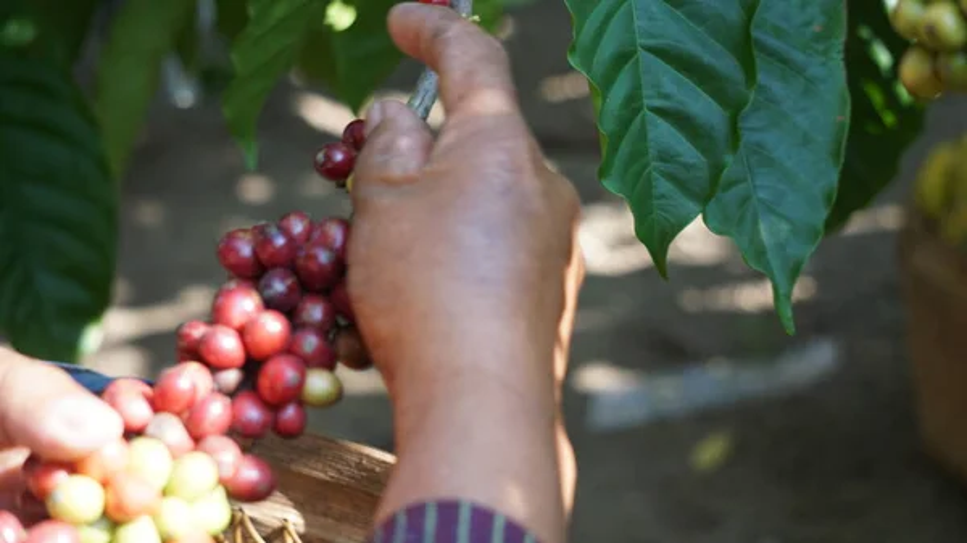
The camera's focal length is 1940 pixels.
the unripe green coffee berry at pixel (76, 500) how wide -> 16 millimetres
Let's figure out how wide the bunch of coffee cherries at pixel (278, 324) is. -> 55 millimetres
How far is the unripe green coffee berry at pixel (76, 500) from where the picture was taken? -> 543 millimetres
